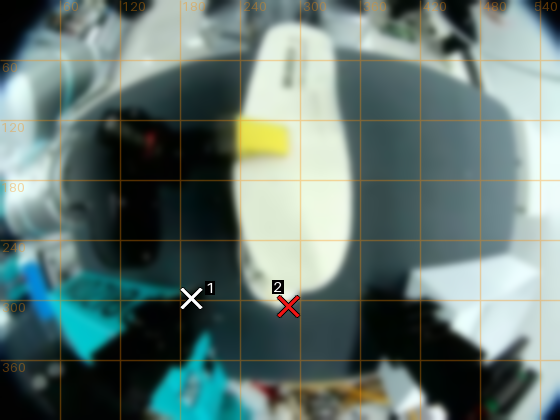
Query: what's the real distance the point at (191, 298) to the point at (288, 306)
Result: roughly 27.1 cm
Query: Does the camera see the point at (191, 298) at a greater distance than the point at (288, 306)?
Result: no
